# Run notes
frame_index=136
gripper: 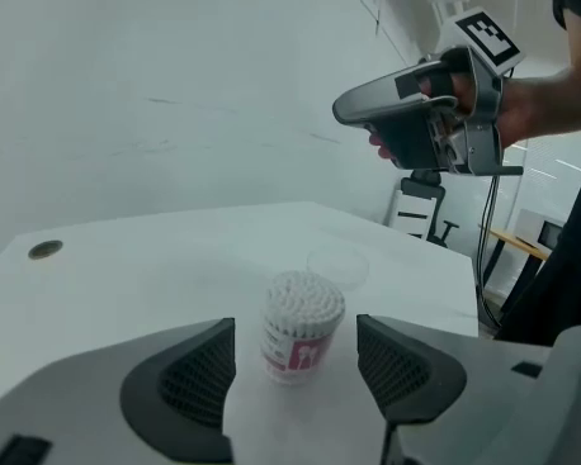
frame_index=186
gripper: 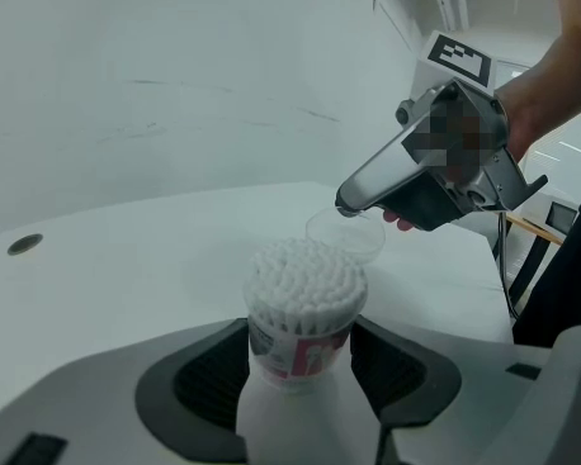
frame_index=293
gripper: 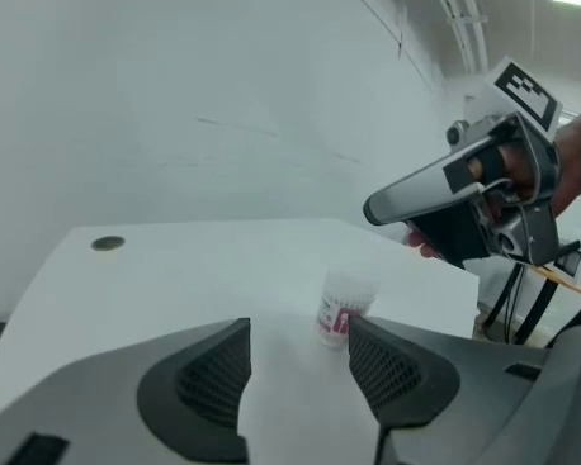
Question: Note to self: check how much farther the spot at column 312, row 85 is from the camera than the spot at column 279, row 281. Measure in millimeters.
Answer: ~433 mm

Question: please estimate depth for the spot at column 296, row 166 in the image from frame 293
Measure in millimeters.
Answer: ~870 mm

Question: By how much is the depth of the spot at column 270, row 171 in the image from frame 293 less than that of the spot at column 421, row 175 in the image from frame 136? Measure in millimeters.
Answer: 994 mm

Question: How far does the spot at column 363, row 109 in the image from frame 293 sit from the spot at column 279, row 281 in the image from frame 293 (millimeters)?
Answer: ~1160 mm

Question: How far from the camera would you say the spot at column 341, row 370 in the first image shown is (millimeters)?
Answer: ~160 mm

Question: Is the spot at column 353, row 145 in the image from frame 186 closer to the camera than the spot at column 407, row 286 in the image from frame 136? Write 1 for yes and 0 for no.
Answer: 0

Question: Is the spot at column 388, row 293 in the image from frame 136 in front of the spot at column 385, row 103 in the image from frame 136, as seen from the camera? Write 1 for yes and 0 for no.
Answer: 0

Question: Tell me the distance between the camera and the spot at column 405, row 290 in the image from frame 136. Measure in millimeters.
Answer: ~285 mm

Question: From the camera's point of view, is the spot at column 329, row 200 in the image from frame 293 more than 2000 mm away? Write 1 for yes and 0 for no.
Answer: 0

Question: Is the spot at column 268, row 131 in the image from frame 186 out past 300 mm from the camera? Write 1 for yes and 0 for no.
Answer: 1

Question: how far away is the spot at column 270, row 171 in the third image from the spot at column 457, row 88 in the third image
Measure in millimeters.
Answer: ~2708 mm

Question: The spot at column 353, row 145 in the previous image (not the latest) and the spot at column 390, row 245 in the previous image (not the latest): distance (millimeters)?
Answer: ~1074 mm

